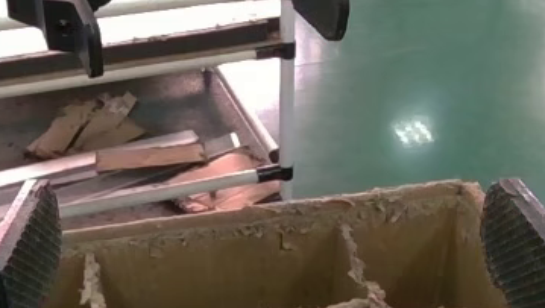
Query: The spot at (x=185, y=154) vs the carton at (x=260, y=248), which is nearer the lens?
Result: the carton at (x=260, y=248)
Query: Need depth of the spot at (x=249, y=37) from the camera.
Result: 118.2 cm
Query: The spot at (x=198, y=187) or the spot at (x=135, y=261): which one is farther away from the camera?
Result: the spot at (x=198, y=187)
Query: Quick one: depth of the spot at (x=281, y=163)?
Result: 136.0 cm
